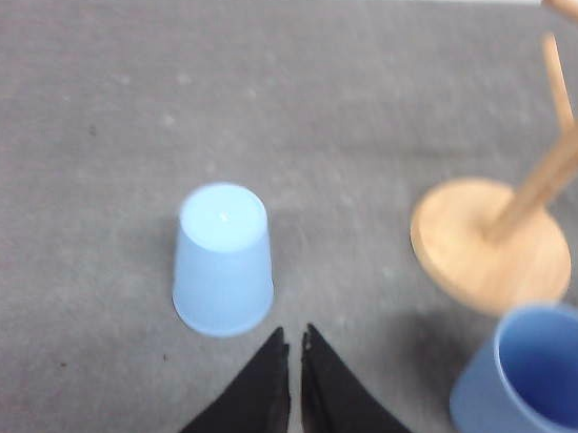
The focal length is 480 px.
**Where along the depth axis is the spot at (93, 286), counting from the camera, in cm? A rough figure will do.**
40 cm

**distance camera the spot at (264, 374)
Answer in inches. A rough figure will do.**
4 in

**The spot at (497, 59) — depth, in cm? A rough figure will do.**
66 cm

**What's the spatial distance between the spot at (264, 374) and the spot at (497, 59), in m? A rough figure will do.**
0.68 m

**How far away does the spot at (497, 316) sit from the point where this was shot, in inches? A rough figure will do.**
17 in

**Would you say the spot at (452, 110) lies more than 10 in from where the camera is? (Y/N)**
Y

